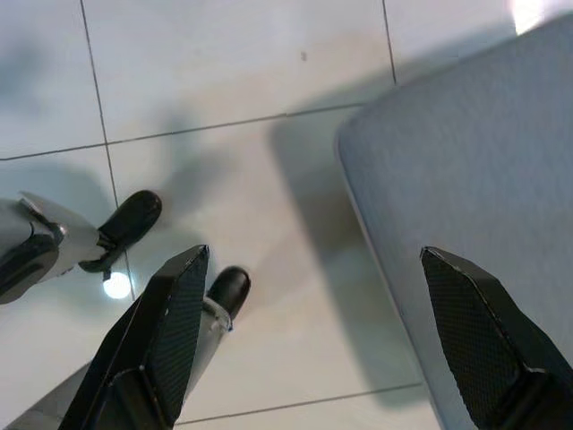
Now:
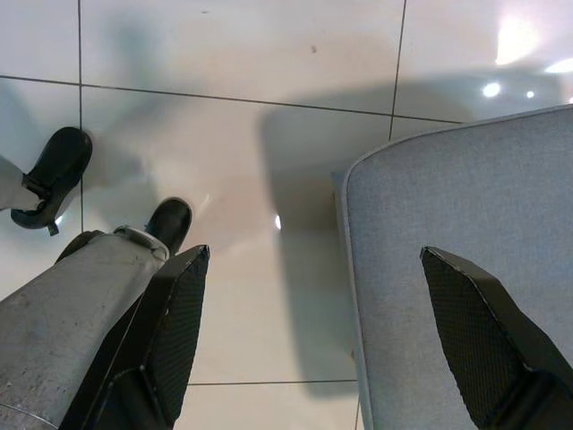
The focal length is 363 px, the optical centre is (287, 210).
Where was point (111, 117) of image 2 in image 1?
[137, 164]
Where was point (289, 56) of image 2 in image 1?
[282, 70]
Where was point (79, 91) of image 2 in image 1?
[105, 149]
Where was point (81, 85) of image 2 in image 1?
[107, 144]
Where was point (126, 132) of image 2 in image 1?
[152, 174]
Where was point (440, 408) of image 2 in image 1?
hidden
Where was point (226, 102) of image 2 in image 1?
[234, 126]
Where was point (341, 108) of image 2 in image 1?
[344, 105]
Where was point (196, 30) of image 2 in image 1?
[195, 70]
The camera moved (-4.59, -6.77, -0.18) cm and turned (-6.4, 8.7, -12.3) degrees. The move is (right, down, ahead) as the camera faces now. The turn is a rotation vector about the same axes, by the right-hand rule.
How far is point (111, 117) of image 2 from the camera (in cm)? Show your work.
Same point in image 1: (137, 164)
Lens distortion: small
Without the rotation = (137, 164) rotated by (6.4, -8.7, 12.3) degrees = (83, 76)
Disparity in y = 76 - 117 = -41 px
Pixels from centre = 76 - 210 = -134 px
Depth = (focal length * move down - pixels from centre * move ahead) / disparity = (363 * (-6.77) - (-134) * (-0.18)) / (-41) = (-2457.51 - 24.12) / (-41) = -2481.63 / (-41) = 60.5 cm
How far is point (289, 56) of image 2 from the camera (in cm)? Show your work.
Same point in image 1: (282, 70)
Lens distortion: small
Without the rotation = (282, 70) rotated by (6.4, -8.7, 12.3) degrees = (262, 16)
Disparity in y = 16 - 56 = -40 px
Pixels from centre = 16 - 210 = -194 px
Depth = (focal length * move down - pixels from centre * move ahead) / disparity = (363 * (-6.77) - (-194) * (-0.18)) / (-40) = (-2457.51 - 34.92) / (-40) = -2492.43 / (-40) = 62.3 cm
